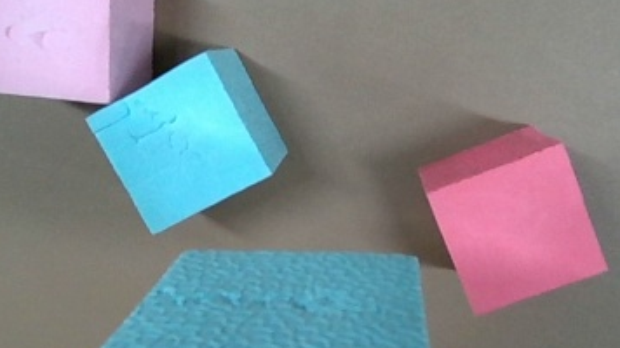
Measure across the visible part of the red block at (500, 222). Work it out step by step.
True span ~ 6.0 cm
Opposite edges: (445, 243), (582, 193)
Apparent span = sqrt((582 - 445)**2 + (243 - 193)**2) = 146 px
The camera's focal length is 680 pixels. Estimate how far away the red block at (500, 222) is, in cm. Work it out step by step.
Distance = focal length * true span / apparent span = 680 * 6.0 / 146 = 27.9 cm
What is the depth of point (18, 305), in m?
0.376
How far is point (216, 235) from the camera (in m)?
0.358
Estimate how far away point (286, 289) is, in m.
0.141
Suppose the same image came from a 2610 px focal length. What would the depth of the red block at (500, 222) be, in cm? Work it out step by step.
Distance = focal length * true span / apparent span = 2610 * 6.0 / 146 = 107.3 cm
